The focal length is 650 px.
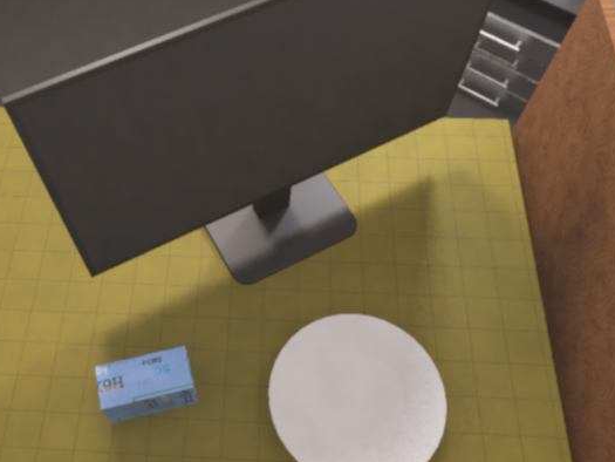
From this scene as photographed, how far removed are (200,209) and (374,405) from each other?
361 mm

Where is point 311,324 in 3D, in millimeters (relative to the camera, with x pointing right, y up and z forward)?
(4, -134, 944)

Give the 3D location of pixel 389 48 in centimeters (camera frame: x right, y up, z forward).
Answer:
(10.0, 22.5, 82.6)

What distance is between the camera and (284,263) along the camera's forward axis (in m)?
1.00

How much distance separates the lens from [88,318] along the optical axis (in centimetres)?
94.5

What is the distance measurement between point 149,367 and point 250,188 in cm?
28.3

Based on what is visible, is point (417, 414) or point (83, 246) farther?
point (417, 414)

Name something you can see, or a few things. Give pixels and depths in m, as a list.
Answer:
- monitor (259,109): 0.780 m
- plate (357,401): 0.916 m
- box (145,385): 0.829 m

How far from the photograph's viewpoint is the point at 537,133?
1.12 metres

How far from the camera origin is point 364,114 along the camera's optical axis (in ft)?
3.03

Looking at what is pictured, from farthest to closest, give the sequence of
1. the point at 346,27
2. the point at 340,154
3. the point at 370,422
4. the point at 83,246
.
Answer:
the point at 340,154
the point at 370,422
the point at 83,246
the point at 346,27

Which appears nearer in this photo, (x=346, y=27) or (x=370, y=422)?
(x=346, y=27)

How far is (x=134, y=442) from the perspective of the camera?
2.840 ft

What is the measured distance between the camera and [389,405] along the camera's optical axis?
91.8 centimetres

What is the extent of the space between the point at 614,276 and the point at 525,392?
0.662ft

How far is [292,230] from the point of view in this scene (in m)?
1.03

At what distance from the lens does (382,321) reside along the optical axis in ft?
3.13

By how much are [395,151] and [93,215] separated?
1.832 feet
